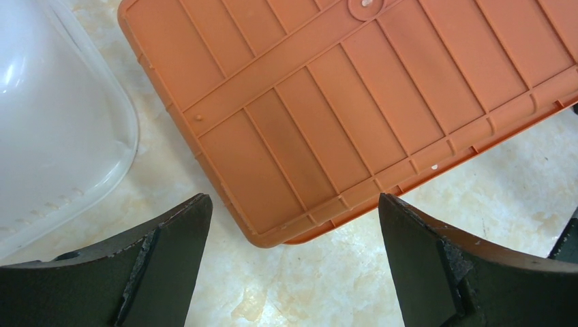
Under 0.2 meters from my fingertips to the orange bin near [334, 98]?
yes

